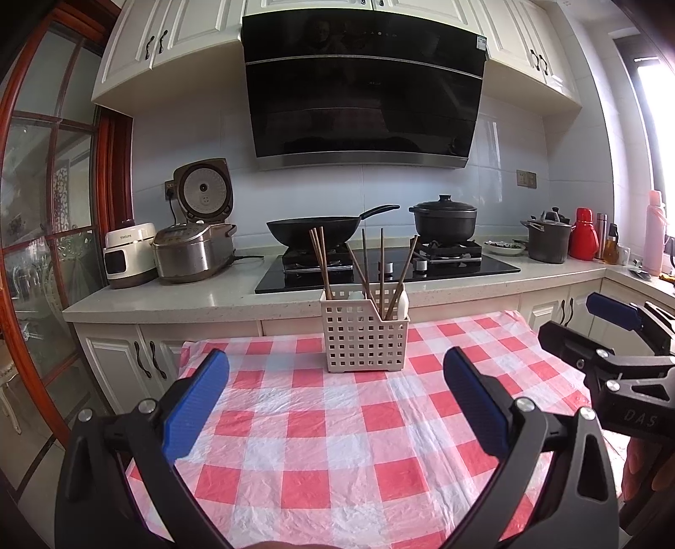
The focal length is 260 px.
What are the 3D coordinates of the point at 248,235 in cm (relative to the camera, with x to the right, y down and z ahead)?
(-39.3, -19.1, 110.9)

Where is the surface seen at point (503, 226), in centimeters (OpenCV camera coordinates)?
(91.8, -28.4, 119.9)

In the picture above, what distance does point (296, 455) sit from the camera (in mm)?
284

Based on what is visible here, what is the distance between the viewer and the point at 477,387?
0.08 metres

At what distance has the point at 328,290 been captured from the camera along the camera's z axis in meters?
0.47

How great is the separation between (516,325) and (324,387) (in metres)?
0.51

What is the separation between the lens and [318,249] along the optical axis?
472 mm

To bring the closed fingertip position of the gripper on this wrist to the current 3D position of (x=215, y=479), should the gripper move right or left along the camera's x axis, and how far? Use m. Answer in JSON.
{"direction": "left", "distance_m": 0.154}

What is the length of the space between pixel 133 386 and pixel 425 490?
90.8 cm

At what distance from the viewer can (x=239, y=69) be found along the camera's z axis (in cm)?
86.1

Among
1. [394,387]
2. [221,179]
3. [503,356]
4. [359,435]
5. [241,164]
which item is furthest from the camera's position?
[241,164]

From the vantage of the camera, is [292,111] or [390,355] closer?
[390,355]

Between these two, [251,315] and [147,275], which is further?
[147,275]

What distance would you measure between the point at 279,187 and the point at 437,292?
797 mm

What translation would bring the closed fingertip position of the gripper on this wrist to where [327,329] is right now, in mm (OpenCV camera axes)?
(-15, 52, 305)

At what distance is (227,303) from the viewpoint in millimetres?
580

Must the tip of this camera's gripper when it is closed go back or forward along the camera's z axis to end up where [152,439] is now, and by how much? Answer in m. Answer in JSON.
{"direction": "back", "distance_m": 0.079}

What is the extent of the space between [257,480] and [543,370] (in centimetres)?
52.3

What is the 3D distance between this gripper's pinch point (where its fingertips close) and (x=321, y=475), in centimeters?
24.0

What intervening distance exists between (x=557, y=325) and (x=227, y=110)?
4.242ft

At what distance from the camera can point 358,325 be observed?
429 mm

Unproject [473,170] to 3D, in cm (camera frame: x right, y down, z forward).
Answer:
(69.0, -53.9, 110.4)

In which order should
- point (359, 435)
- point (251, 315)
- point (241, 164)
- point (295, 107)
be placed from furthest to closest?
point (241, 164) → point (295, 107) → point (251, 315) → point (359, 435)

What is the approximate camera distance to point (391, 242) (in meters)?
1.14

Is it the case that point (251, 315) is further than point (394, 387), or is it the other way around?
point (251, 315)

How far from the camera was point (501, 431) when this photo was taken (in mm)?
60

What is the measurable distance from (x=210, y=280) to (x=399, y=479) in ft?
2.51
